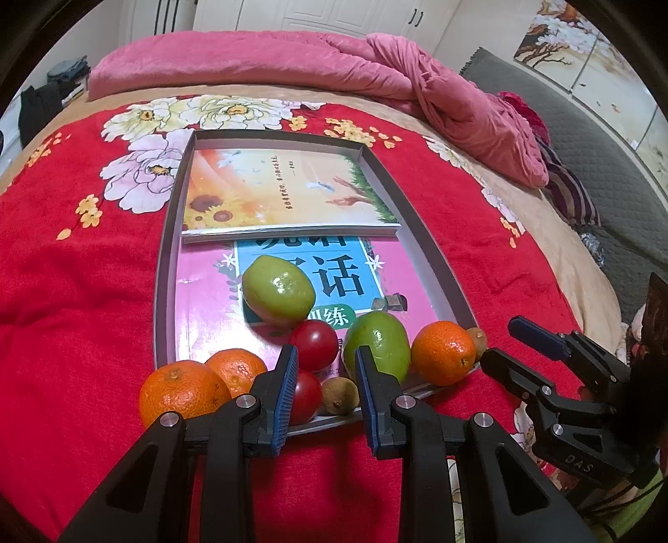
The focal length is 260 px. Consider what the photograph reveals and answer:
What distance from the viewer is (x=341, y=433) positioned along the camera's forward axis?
144 millimetres

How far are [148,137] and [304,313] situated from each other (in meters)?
0.312

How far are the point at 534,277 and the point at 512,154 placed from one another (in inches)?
19.39

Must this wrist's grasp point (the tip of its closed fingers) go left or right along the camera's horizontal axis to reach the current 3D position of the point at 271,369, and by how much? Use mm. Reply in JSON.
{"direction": "left", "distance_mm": 36}

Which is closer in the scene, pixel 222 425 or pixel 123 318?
pixel 222 425

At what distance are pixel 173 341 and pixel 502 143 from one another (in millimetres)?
811

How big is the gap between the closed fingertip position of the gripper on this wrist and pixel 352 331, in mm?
30

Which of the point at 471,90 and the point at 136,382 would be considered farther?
the point at 471,90

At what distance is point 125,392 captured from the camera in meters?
0.113

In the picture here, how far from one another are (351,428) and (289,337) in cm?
7.4

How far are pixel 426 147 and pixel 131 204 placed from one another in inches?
18.83

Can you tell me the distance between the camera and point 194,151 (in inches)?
9.25

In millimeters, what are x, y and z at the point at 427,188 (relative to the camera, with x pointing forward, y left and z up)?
(330, -141, 139)

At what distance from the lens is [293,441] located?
0.134 meters

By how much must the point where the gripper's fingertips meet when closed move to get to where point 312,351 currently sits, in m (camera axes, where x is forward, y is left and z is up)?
(0.012, 0.009, -0.002)

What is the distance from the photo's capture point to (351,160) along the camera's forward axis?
1.021ft

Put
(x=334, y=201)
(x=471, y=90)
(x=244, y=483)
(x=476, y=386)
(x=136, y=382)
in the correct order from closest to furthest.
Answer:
(x=244, y=483), (x=136, y=382), (x=476, y=386), (x=334, y=201), (x=471, y=90)

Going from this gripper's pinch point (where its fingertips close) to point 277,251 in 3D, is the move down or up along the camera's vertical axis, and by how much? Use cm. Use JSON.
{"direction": "up", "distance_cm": 6.2}

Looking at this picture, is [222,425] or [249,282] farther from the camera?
[249,282]

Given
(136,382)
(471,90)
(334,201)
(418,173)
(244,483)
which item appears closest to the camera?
(244,483)

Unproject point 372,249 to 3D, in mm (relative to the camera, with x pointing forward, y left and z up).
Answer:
(239, -41, 35)

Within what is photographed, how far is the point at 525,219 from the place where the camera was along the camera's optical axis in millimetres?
446

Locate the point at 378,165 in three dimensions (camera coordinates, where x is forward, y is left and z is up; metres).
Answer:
(0.292, -0.061, 0.150)

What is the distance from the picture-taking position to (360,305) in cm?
19.9

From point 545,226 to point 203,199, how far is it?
75.2cm

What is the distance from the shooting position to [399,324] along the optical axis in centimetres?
15.9

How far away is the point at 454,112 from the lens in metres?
0.494
